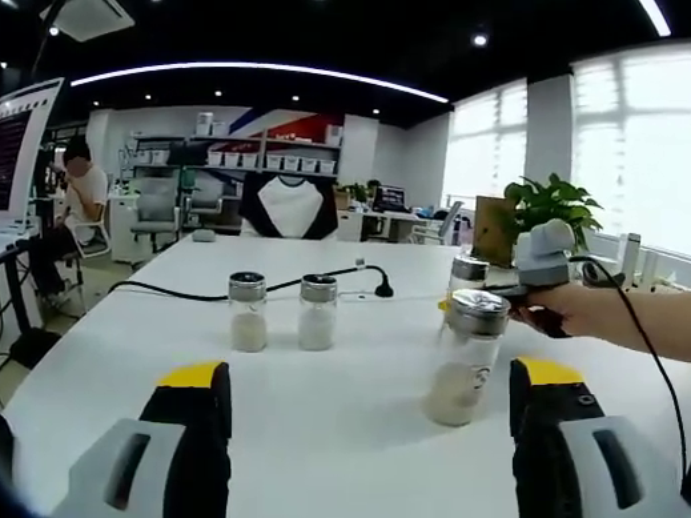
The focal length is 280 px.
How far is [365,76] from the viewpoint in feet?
10.027

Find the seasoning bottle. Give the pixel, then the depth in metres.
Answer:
[466,354], 0.196 metres

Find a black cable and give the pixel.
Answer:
(187, 294)

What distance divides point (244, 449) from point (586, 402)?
218mm

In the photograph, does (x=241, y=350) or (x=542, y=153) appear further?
(x=542, y=153)

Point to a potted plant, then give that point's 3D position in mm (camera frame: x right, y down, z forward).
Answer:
[549,205], at (658, -166, 724)

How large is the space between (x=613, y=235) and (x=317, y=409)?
8.142 feet

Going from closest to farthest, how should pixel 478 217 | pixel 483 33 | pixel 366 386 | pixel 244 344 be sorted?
pixel 366 386, pixel 244 344, pixel 478 217, pixel 483 33

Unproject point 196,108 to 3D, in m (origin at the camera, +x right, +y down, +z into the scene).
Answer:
(-2.913, -2.758, 4.212)

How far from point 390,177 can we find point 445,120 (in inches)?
64.41

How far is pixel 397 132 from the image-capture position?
511.1cm

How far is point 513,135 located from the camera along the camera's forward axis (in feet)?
8.472

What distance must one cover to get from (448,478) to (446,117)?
15.290 ft

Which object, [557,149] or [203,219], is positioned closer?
[557,149]

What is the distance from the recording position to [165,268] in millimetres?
544

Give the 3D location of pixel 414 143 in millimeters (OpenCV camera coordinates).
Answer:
(1288, -2196, 4884)

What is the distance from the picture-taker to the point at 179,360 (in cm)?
26.4

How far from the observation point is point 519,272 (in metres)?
0.276

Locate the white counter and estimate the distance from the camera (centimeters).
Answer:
(336, 392), 25.9 centimeters

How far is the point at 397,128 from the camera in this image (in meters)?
5.097

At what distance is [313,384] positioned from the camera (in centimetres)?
26.9
